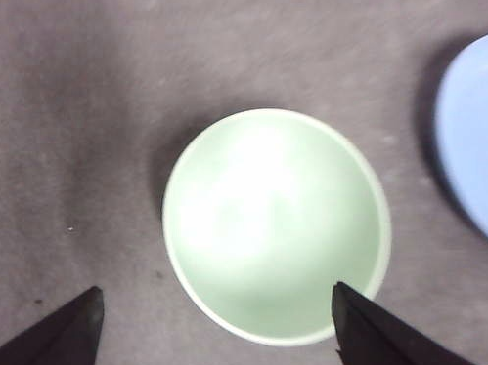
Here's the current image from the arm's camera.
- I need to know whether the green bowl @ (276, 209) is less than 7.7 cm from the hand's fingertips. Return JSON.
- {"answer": false}
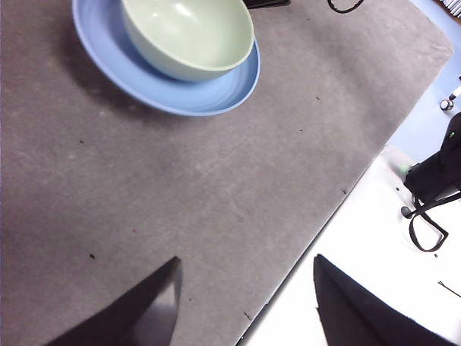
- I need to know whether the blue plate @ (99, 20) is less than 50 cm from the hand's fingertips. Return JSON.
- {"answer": true}
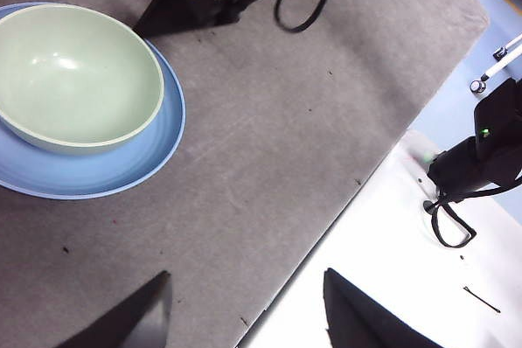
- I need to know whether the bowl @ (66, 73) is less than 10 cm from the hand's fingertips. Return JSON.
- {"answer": false}
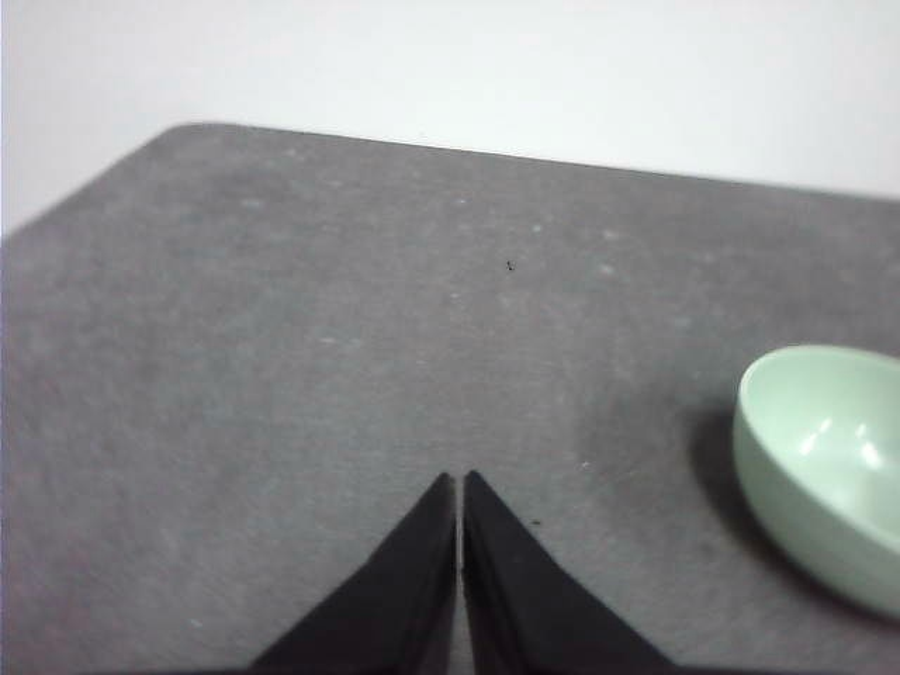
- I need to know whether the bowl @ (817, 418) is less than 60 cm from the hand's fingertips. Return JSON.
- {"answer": true}
